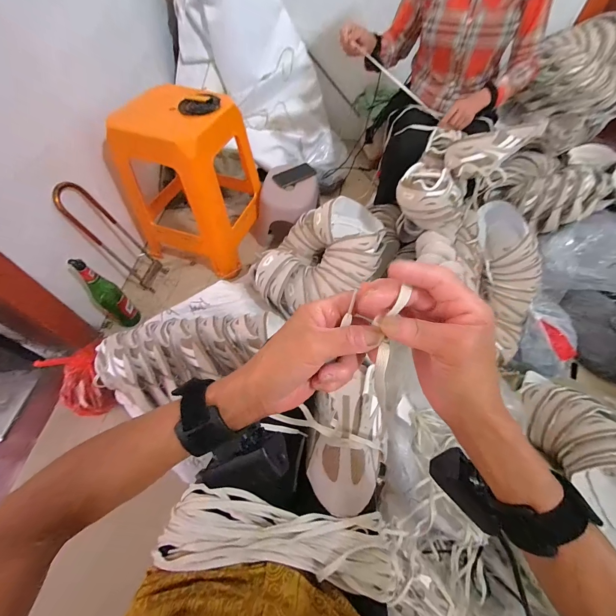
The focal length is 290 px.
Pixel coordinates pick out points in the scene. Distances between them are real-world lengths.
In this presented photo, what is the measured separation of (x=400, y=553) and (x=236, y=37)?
5.466ft

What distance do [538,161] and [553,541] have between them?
1391 millimetres

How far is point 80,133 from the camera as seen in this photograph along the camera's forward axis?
2.912 feet

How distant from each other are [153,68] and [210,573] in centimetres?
156.4

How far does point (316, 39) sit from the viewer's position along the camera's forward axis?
125.8cm

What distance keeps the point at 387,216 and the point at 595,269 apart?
2.305ft

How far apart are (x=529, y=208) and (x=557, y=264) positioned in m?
0.218

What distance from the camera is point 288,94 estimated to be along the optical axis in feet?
4.051

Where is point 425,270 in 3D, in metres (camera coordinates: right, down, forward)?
(0.079, -0.025, 0.196)

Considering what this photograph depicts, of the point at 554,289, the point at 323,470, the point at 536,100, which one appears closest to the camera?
the point at 323,470

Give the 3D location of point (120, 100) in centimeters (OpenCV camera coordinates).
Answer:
(-66.4, -73.6, 103.6)

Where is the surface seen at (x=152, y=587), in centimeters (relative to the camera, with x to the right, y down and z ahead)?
(-18.0, 32.3, 33.8)

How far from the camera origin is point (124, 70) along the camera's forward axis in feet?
3.373

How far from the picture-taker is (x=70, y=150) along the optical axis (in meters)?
0.862

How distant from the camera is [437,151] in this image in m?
0.851

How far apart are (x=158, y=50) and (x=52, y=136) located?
657 millimetres

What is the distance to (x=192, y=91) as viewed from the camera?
0.829 m

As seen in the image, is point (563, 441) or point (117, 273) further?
point (117, 273)

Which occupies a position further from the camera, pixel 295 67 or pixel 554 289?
pixel 295 67

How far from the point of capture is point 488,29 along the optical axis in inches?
31.95

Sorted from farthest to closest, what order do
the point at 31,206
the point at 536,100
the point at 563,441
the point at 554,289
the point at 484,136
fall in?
the point at 536,100
the point at 554,289
the point at 31,206
the point at 484,136
the point at 563,441

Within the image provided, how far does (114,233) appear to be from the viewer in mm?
941

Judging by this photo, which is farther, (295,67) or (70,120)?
(295,67)
